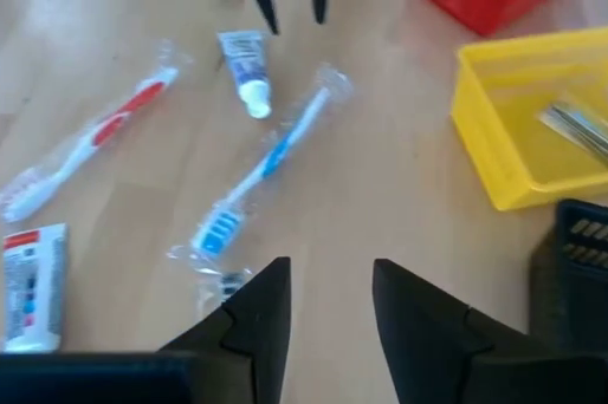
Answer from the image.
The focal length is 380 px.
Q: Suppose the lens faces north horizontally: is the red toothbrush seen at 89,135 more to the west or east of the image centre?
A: west
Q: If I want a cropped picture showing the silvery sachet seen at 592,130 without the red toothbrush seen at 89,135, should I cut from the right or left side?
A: left
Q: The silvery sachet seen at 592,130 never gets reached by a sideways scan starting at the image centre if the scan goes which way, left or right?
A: left
